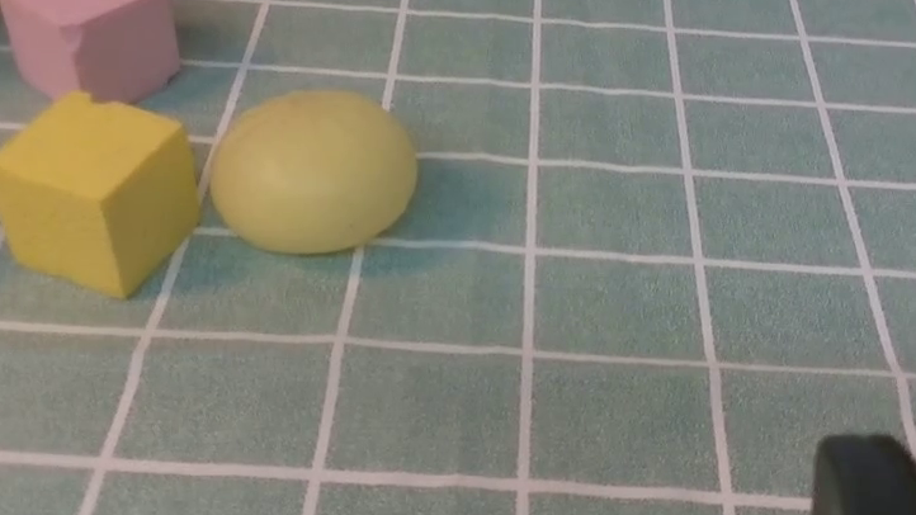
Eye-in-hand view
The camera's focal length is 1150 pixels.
The yellow-green bun — how wide is it in reality? Reply in plain English.
Answer: About 0.056 meters across.
What's the spatial distance between the yellow-green bun located at x=316, y=166 and the yellow cube located at x=90, y=175? Reply in plain English.
Answer: Around 0.055 meters.
